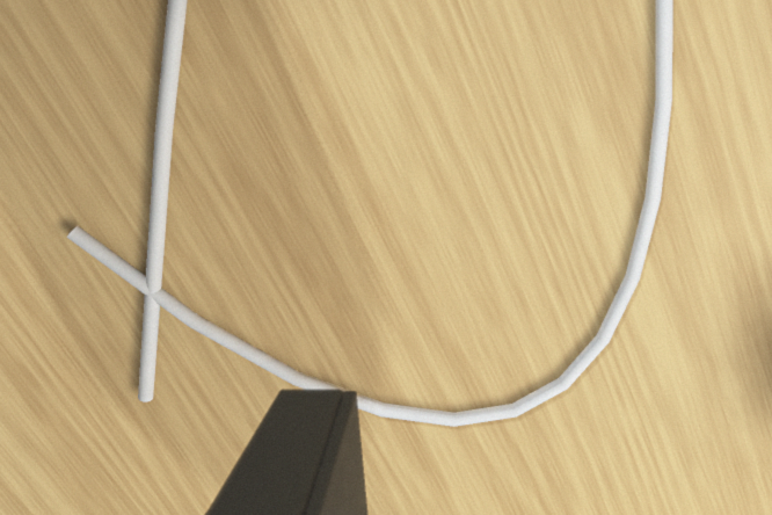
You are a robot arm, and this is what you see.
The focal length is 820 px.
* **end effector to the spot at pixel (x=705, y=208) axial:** 10.9cm.
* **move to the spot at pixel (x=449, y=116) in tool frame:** Left: 2.6cm, up: 1.4cm and forward: 10.6cm.
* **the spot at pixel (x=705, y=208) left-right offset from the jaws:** Right: 3.8cm.
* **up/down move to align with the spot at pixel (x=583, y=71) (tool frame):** Up: 2.4cm.
